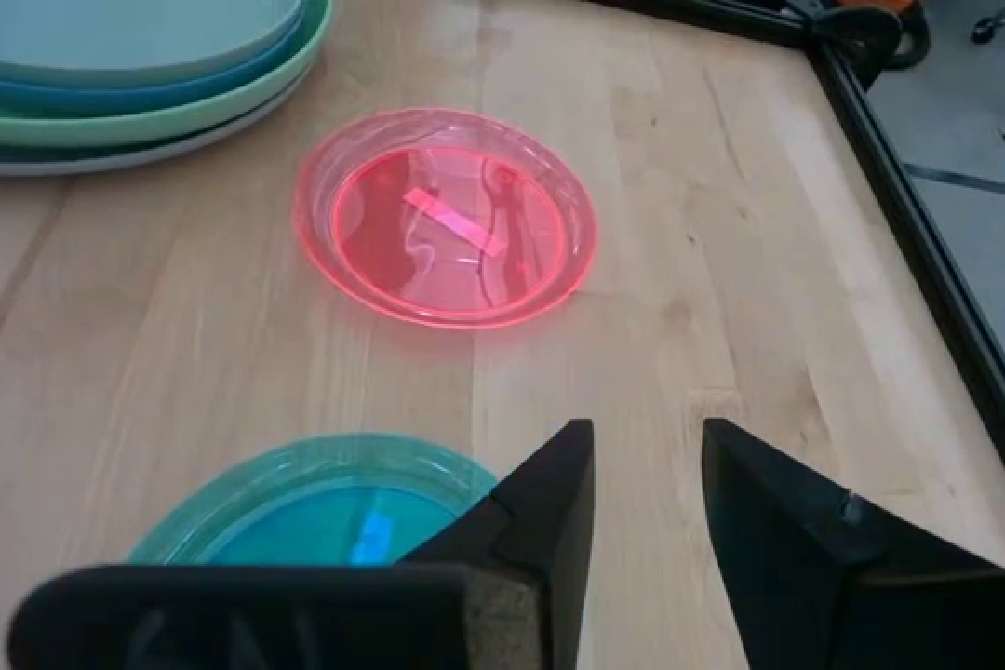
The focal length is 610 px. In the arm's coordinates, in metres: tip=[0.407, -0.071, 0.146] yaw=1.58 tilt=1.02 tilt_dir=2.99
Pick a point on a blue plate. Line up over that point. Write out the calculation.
Blue plate: pixel (69, 101)
Where the gripper would land: (512, 622)
Offset right in the picture: about -0.214 m
Offset up in the picture: about 0.185 m
Picture right, in the arm's axes = (cos(yaw), sin(yaw)) = (cos(1.58), sin(1.58)) = (-0.009, 1.000)
Picture up, in the arm's axes = (-sin(yaw), cos(yaw)) = (-1.000, -0.009)
Move = offset right * picture right + offset up * picture up = -0.214 * (-0.009, 1.000) + 0.185 * (-1.000, -0.009) = (-0.183, -0.216) m
Target = tip + move = (0.407, -0.071) + (-0.183, -0.216) = (0.224, -0.287) m
Length of the move = sqrt((-0.183)^2 + (-0.216)^2) = 0.283 m
Lined up already (within 0.02 m)? 0.283 >= 0.02, so no
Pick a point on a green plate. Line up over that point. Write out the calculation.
Green plate: pixel (19, 129)
Where the gripper would land: (512, 622)
Offset right in the picture: about -0.226 m
Offset up in the picture: about 0.166 m
Picture right, in the arm's axes = (cos(yaw), sin(yaw)) = (cos(1.58), sin(1.58)) = (-0.009, 1.000)
Picture up, in the arm's axes = (-sin(yaw), cos(yaw)) = (-1.000, -0.009)
Move = offset right * picture right + offset up * picture up = -0.226 * (-0.009, 1.000) + 0.166 * (-1.000, -0.009) = (-0.164, -0.227) m
Target = tip + move = (0.407, -0.071) + (-0.164, -0.227) = (0.243, -0.298) m
Length of the move = sqrt((-0.164)^2 + (-0.227)^2) = 0.280 m
Lined up already (within 0.02 m)? 0.280 >= 0.02, so no
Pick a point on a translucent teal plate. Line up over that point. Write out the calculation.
Translucent teal plate: pixel (343, 499)
Where the gripper would land: (512, 622)
Offset right in the picture: about -0.072 m
Offset up in the picture: about 0.041 m
Picture right, in the arm's axes = (cos(yaw), sin(yaw)) = (cos(1.58), sin(1.58)) = (-0.009, 1.000)
Picture up, in the arm's axes = (-sin(yaw), cos(yaw)) = (-1.000, -0.009)
Move = offset right * picture right + offset up * picture up = -0.072 * (-0.009, 1.000) + 0.041 * (-1.000, -0.009) = (-0.040, -0.072) m
Target = tip + move = (0.407, -0.071) + (-0.040, -0.072) = (0.367, -0.143) m
Length of the move = sqrt((-0.040)^2 + (-0.072)^2) = 0.082 m
Lined up already (within 0.02 m)? 0.082 >= 0.02, so no
